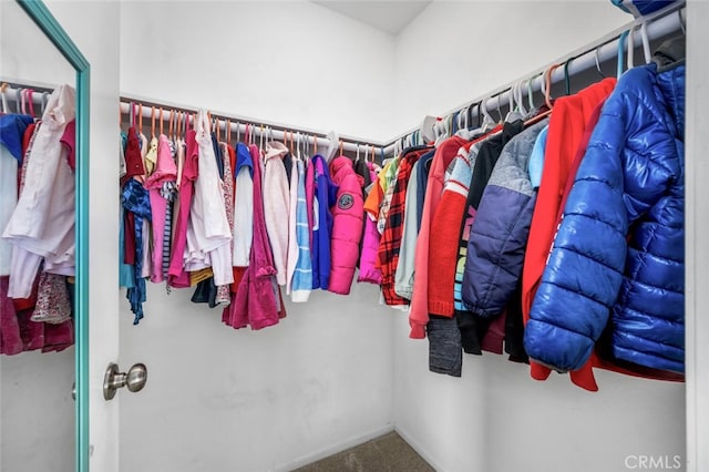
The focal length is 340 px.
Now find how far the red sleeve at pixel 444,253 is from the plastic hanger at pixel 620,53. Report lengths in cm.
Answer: approximately 52.5 cm
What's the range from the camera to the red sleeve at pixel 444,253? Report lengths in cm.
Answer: approximately 77.1 cm
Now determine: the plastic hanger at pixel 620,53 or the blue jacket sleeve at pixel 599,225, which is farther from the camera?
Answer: the plastic hanger
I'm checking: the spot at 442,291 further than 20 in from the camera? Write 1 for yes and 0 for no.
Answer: 1
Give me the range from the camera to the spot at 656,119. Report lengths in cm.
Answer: approximately 56.2 cm
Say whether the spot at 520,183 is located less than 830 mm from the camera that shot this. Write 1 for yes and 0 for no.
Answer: 1
